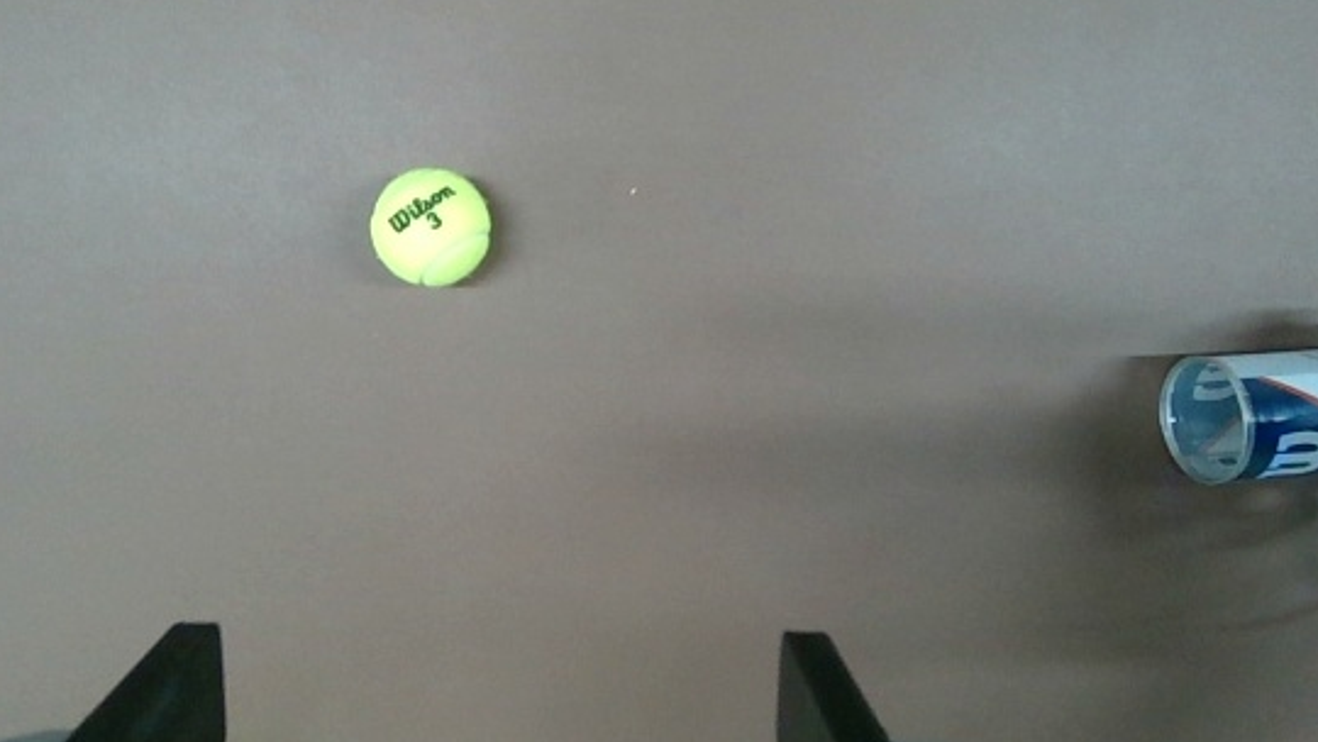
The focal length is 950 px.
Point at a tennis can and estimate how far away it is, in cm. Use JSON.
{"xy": [1248, 416], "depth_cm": 52.3}
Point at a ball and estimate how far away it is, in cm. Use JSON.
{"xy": [430, 225], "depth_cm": 52.4}
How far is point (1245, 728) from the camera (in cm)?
61.6
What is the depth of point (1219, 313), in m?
0.587
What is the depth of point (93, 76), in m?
0.576
